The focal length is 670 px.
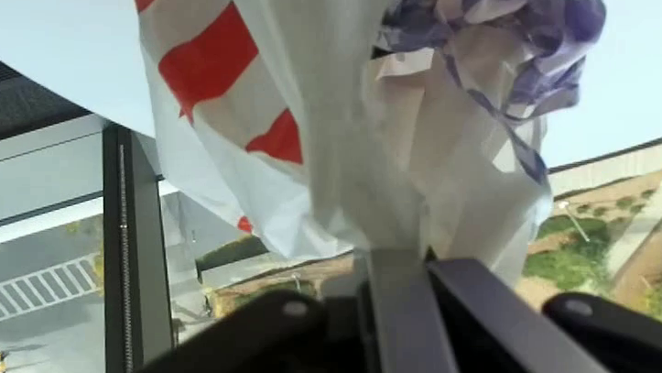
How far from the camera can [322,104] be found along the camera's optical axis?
131mm

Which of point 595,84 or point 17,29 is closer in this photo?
point 17,29

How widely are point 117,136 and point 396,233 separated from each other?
1338 millimetres

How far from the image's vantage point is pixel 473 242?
5.79 inches

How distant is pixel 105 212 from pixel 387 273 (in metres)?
1.173

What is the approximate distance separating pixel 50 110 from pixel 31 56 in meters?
1.019

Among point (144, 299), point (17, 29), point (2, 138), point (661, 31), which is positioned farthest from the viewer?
point (2, 138)

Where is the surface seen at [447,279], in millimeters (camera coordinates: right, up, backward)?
(22, -18, -129)

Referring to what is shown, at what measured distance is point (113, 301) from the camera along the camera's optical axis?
1.067m

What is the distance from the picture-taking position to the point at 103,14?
404mm

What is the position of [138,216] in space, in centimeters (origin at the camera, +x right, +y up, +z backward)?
(-36.3, -5.7, -124.1)

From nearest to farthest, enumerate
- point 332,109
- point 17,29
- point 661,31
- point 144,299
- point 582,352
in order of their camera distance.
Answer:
point 582,352 < point 332,109 < point 17,29 < point 661,31 < point 144,299

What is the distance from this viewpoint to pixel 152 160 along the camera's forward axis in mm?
1510

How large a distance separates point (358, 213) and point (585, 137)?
0.534 m

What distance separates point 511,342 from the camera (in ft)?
0.351

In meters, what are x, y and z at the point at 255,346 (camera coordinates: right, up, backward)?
(-0.012, -0.025, -0.104)

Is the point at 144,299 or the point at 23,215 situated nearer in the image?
the point at 144,299

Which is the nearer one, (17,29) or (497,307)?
(497,307)

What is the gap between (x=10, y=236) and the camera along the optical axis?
1.529 meters

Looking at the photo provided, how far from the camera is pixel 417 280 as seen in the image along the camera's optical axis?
0.132 meters

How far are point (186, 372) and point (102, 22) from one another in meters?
0.359

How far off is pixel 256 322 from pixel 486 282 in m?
0.045

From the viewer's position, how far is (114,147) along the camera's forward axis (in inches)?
53.57
